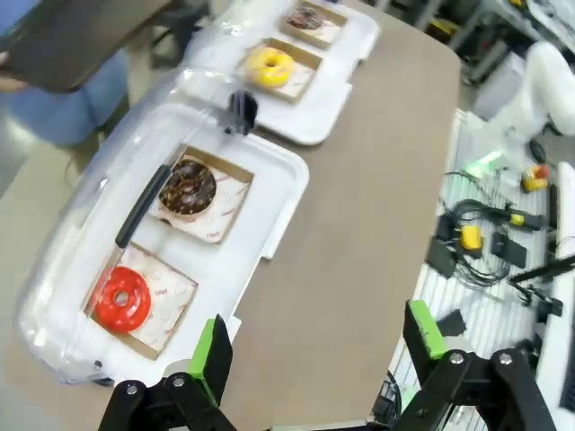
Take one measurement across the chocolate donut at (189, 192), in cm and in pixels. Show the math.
True size ≈ 9.2 cm
Opposite edges: (176, 214), (203, 165)
Size in pixels = √((203 − 176)² + (214 − 165)²) = 56 px
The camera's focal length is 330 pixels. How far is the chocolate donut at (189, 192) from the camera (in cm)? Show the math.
Distance from the camera = focal length × true size / size in pixels = 330 × 9.2 / 56 = 54.2 cm
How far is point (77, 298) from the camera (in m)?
0.399
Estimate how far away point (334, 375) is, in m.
0.493
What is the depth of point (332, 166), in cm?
64.1
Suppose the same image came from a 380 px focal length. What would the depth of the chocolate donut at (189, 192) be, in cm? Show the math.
Distance from the camera = focal length × true size / size in pixels = 380 × 9.2 / 56 = 62.4 cm
